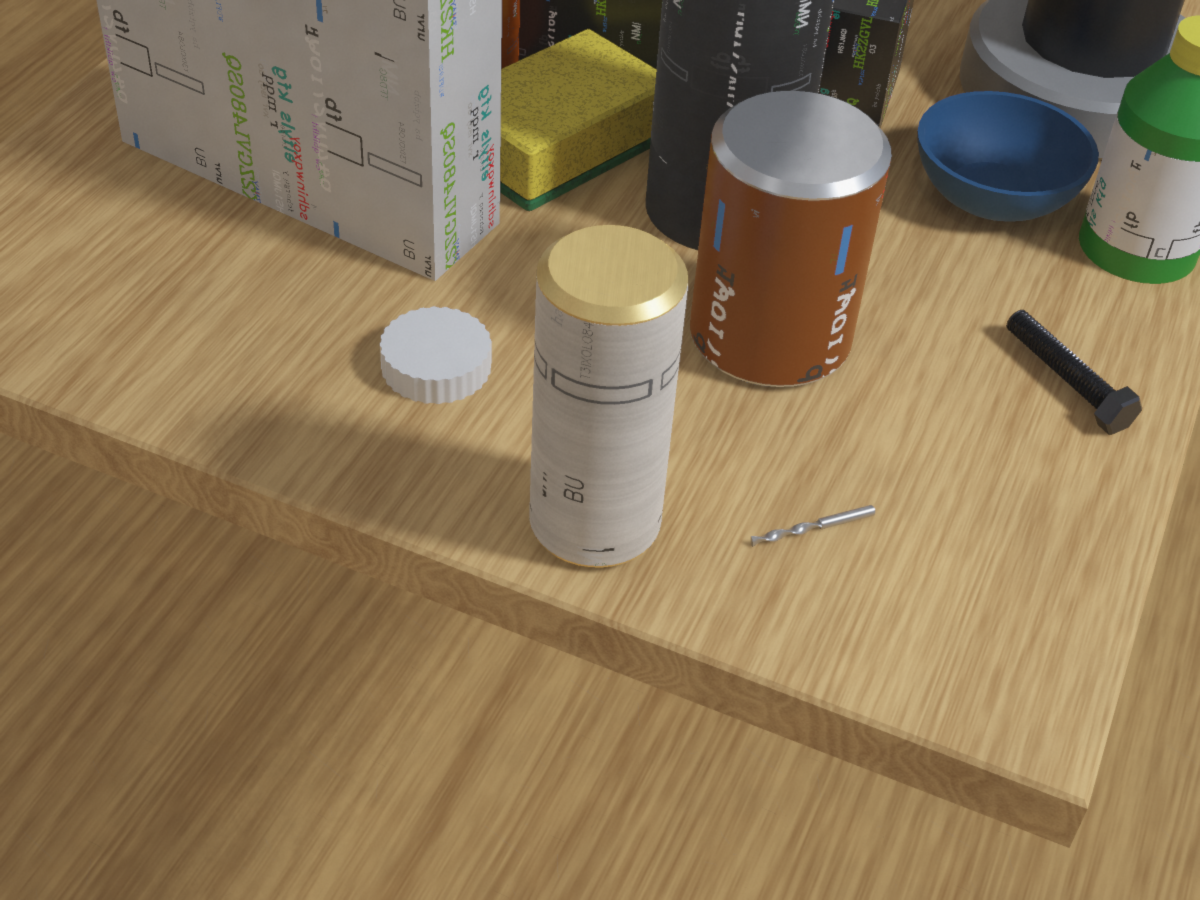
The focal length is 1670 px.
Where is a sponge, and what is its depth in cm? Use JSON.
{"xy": [571, 117], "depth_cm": 81.4}
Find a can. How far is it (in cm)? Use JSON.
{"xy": [604, 392], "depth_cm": 58.7}
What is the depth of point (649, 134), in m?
0.853
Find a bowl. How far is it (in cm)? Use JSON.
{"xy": [1005, 154], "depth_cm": 86.1}
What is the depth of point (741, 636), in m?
0.638
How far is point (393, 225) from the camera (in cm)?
76.9
